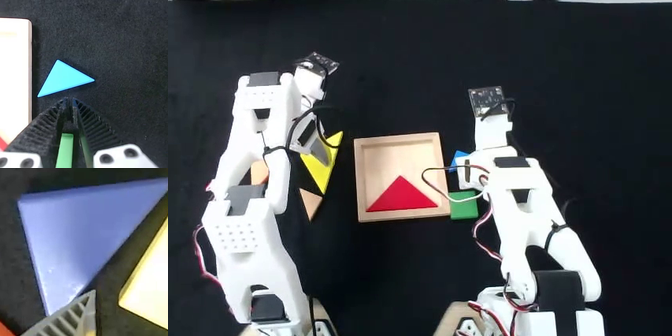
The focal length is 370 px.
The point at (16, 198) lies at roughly 5.3 inches from the camera.
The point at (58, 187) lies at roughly 5.1 inches from the camera.
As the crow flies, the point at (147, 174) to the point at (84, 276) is 1.6 inches.
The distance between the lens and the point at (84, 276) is 5.1 inches.
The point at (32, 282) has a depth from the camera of 5.7 inches.
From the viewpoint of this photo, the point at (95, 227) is 4.8 inches away.
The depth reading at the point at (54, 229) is 4.9 inches.
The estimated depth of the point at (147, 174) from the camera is 4.8 inches.
